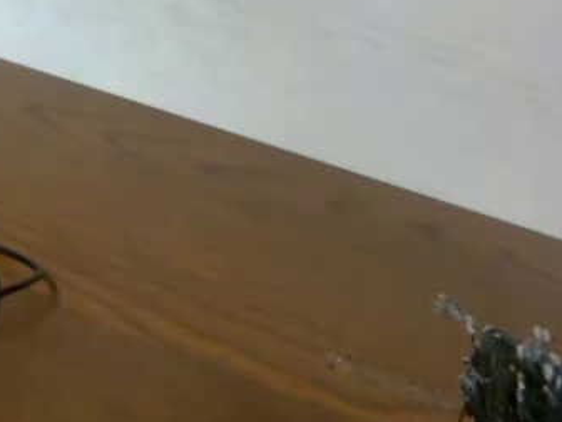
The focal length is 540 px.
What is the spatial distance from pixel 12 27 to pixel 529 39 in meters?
0.568

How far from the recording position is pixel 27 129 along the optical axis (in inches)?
19.82

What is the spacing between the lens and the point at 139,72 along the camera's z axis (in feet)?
2.034

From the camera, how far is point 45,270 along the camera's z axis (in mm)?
351

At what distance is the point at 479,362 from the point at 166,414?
0.229 m

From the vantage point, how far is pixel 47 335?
1.003ft

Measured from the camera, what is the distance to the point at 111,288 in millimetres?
355

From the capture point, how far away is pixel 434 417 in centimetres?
35.0

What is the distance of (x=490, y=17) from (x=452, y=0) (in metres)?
0.039

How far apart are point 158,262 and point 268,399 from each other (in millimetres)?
131

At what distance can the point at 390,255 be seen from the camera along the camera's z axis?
1.640 feet

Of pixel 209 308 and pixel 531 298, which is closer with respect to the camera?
pixel 209 308

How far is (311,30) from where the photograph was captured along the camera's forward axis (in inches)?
22.51

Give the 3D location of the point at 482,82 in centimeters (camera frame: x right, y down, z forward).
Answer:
(19.5, -12.7, 57.2)

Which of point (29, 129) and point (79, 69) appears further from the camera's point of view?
point (79, 69)

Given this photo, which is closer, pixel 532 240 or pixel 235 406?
pixel 235 406

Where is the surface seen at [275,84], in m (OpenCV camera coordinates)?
(-0.008, -0.140, 0.603)
